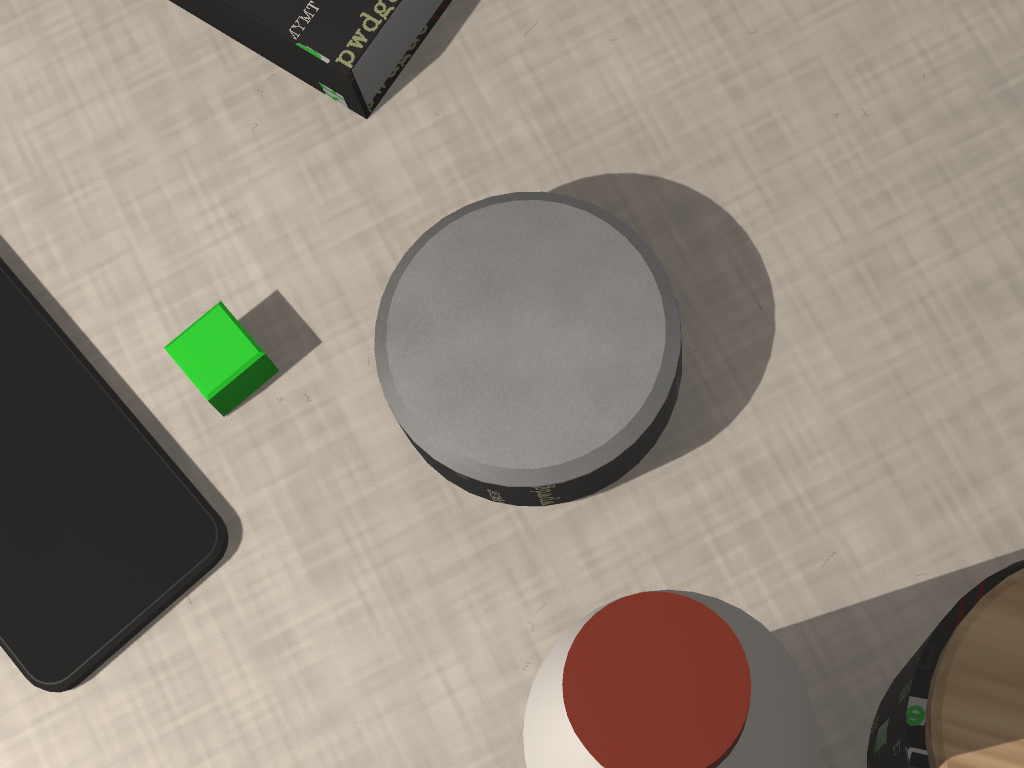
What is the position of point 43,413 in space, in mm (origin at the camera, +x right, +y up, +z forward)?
(-137, -9, 567)

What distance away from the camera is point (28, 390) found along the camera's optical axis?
1.868ft

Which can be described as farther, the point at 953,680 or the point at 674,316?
the point at 674,316

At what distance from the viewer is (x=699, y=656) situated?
12.15 inches

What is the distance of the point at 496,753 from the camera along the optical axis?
0.537 metres

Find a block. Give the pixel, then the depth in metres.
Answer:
(221,359), 0.552 metres

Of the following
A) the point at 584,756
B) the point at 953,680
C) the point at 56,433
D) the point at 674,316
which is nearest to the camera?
the point at 584,756

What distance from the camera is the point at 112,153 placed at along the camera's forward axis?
596 mm

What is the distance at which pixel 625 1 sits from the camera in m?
0.592

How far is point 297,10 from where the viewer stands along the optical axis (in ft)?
1.852

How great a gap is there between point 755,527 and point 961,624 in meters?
0.147

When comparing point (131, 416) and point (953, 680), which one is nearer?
point (953, 680)

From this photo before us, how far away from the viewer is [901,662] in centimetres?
53.2

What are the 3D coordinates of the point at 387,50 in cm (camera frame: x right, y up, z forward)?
(-3.7, 10.0, 58.0)

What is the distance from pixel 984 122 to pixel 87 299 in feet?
0.893

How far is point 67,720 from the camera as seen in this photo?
0.551 m

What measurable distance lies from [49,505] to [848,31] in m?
0.275

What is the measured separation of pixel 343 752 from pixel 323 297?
0.134 metres
